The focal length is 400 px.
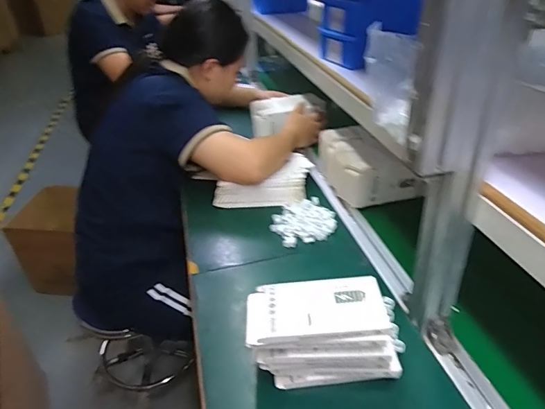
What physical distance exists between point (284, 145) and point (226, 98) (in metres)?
0.266

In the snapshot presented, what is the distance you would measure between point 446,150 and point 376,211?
41.0 centimetres

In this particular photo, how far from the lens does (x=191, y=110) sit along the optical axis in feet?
2.980

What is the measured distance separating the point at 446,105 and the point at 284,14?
1166 mm

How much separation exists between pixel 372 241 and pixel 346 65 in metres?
0.346

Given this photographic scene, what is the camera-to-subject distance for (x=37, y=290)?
1576mm

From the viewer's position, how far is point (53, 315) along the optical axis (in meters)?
1.620

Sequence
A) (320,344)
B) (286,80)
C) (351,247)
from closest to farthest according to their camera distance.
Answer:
(320,344), (351,247), (286,80)

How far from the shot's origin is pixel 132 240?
92.4 centimetres

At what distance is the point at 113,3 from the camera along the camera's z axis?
1.415 m

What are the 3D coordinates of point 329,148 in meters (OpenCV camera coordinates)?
(0.117, -0.115, 0.834)

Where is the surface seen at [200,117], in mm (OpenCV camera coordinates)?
(-167, -202, 938)

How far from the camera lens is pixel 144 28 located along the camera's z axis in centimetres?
152.8

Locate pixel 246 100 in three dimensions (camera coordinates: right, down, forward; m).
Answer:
(-0.070, -0.279, 1.089)

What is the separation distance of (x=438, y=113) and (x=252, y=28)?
1.166 metres

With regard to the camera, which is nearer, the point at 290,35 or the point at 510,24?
the point at 510,24

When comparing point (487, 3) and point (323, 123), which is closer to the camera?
point (487, 3)

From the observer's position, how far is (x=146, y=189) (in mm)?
909

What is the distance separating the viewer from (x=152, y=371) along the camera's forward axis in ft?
3.939

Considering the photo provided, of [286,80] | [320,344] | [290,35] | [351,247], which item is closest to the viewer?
[320,344]

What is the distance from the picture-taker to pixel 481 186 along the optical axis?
1.406 feet

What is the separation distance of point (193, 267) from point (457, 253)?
40.8cm

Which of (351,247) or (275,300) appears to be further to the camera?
(351,247)
